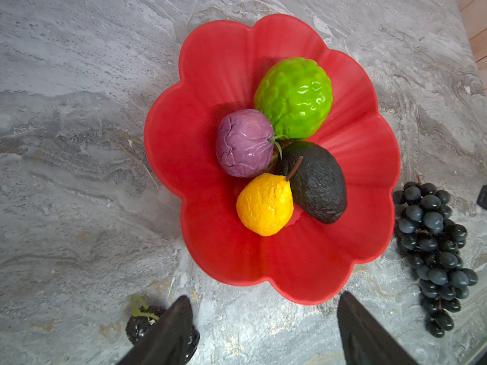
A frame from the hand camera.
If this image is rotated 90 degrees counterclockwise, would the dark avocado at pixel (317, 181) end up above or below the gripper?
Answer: Above.
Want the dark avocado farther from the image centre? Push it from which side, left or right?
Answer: Left.
